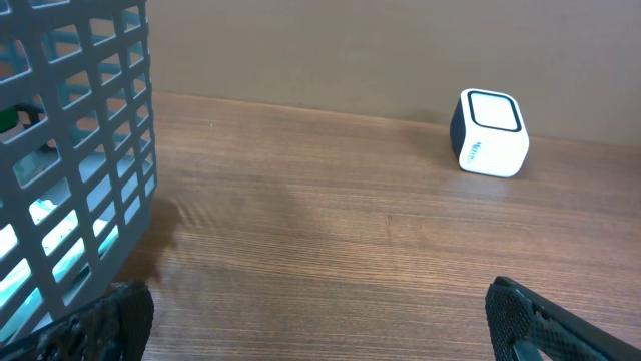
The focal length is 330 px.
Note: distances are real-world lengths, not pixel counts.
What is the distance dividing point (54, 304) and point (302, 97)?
0.487m

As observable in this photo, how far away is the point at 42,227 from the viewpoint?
0.519ft

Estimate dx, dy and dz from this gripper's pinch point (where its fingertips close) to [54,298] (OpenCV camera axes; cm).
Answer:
(-14.2, 2.9, 7.8)

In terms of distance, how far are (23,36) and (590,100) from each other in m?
0.752

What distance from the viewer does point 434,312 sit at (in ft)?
0.901

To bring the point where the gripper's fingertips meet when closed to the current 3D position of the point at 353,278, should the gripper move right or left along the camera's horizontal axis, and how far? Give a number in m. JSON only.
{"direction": "right", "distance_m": 0.030}

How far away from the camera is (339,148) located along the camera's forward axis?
0.489m

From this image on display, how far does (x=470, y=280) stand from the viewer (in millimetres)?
307

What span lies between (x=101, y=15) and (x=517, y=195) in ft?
1.578

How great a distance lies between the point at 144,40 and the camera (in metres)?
0.234

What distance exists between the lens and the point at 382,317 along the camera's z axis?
0.868ft

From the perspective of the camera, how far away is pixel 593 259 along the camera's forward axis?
13.78 inches

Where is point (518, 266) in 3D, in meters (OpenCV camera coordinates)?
(0.201, 0.087, 0.329)

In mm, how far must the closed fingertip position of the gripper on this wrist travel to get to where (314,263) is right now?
214

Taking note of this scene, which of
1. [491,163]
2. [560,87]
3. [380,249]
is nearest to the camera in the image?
[380,249]

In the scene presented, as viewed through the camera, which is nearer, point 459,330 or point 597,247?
point 459,330

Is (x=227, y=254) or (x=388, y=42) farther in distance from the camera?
(x=388, y=42)

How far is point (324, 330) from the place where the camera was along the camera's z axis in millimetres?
250

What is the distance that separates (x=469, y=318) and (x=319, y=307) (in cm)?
12.7

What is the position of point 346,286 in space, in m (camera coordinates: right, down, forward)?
(0.022, 0.093, 0.287)

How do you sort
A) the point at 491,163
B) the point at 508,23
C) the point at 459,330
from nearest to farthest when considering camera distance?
the point at 459,330 → the point at 491,163 → the point at 508,23

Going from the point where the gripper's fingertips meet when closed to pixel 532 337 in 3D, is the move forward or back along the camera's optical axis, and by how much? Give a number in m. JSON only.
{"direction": "back", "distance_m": 0.022}

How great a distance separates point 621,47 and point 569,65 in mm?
74

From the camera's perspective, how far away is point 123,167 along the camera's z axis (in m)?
0.244

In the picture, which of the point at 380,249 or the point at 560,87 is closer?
the point at 380,249

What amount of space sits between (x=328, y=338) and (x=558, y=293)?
22.8cm

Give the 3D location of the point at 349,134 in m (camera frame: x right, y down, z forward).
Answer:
(0.045, -0.074, 0.530)
